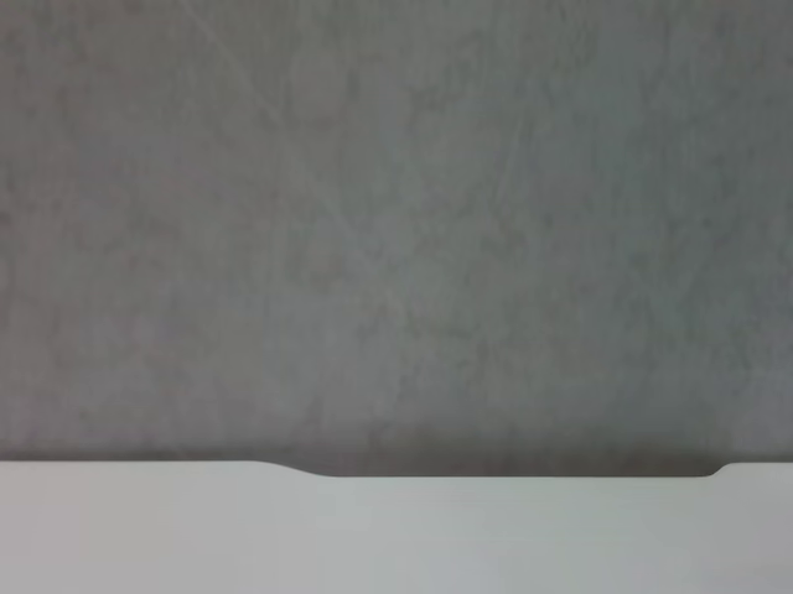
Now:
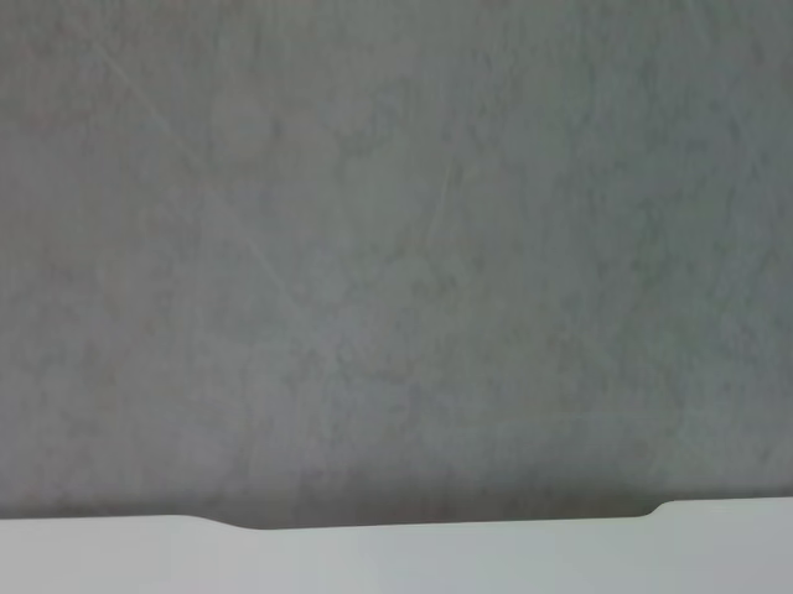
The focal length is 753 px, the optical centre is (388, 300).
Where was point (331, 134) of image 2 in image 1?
[404, 90]
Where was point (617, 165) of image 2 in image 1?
[691, 122]
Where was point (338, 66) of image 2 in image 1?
[413, 21]
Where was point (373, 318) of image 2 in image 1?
[442, 274]
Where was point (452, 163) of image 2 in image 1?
[524, 120]
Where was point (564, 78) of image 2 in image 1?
[639, 33]
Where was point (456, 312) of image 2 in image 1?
[524, 270]
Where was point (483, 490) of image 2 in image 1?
[547, 447]
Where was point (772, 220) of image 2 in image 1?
out of view
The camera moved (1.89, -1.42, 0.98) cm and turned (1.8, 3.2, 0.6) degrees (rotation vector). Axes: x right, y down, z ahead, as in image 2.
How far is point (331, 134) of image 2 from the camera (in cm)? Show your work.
Same point in image 1: (404, 90)
Lens distortion: small
Corrected for the turn = (404, 90) rotated by (-1.8, -3.2, -0.6) degrees = (360, 115)
Disparity in x = 360 - 331 = 29 px
Pixels from centre = 360 - 388 = -28 px
Depth = (focal length * move right - pixels from centre * move ahead) / disparity = (753 * 1.89 - (-28) * 0.98) / 29 = (1423.17 - (-27.44)) / 29 = 1450.61 / 29 = 50.0 cm
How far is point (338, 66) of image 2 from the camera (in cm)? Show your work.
Same point in image 1: (413, 21)
Lens distortion: small
Corrected for the turn = (413, 21) rotated by (-1.8, -3.2, -0.6) degrees = (368, 48)
Disparity in x = 368 - 338 = 30 px
Pixels from centre = 368 - 388 = -20 px
Depth = (focal length * move right - pixels from centre * move ahead) / disparity = (753 * 1.89 - (-20) * 0.98) / 30 = (1423.17 - (-19.6)) / 30 = 1442.77 / 30 = 48.1 cm
